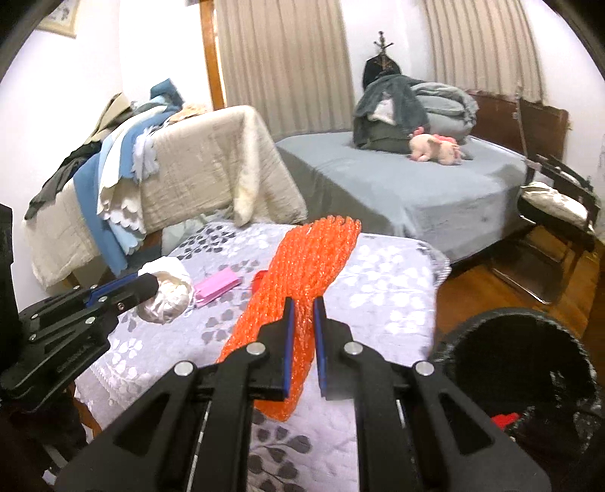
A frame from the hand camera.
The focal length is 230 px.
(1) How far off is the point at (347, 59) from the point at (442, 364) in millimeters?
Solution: about 2978 millimetres
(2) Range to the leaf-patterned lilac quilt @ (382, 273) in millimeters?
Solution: about 375 millimetres
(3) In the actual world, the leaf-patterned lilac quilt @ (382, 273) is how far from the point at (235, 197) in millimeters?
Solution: about 389 millimetres
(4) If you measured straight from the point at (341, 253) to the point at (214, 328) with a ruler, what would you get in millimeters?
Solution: about 275 millimetres
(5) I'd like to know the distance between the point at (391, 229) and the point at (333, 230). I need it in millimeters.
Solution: about 544 millimetres
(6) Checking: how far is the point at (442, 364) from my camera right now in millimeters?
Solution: about 205 millimetres
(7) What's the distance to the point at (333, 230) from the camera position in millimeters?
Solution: about 151 millimetres
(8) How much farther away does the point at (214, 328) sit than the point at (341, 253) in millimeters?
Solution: about 188 millimetres
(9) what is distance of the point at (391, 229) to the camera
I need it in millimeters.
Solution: about 640 millimetres
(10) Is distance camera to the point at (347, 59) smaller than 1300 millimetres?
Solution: no
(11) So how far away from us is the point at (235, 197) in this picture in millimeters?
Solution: about 553 millimetres
